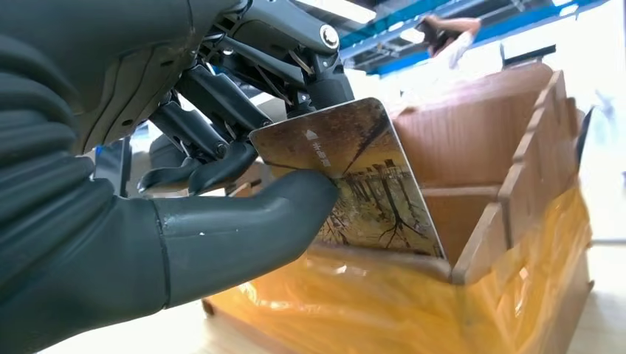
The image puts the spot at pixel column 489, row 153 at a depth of 173 mm.
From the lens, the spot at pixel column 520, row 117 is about 160 mm away.
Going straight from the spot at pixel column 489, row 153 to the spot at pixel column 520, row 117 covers 23 mm.
